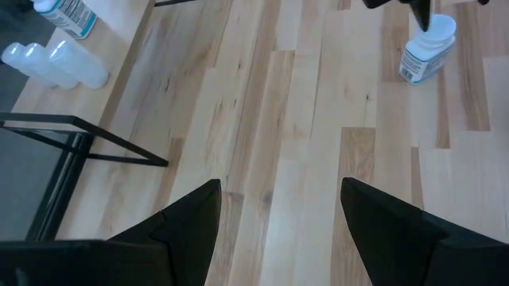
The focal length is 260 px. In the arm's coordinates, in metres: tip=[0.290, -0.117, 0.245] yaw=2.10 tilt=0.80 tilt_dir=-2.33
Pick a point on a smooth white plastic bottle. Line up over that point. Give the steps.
Smooth white plastic bottle: at (36, 59)
Spot straight below the gripper: (320, 236)
Offset right in the picture ~ -0.320 m
Offset up in the picture ~ 0.203 m
Picture right, in the arm's axes = (cos(yaw), sin(yaw)) = (cos(2.10), sin(2.10)) = (-0.505, 0.863)
Picture up, in the arm's axes = (-sin(yaw), cos(yaw)) = (-0.863, -0.505)
Move = offset right * picture right + offset up * picture up = -0.320 * (-0.505, 0.863) + 0.203 * (-0.863, -0.505) = (-0.014, -0.379) m
New position = tip + move = (0.290, -0.117) + (-0.014, -0.379) = (0.276, -0.496) m
Length of the move = sqrt((-0.014)**2 + (-0.379)**2) = 0.379 m
Lined up before the move (within 0.02 m)? 0.379 >= 0.02, so no
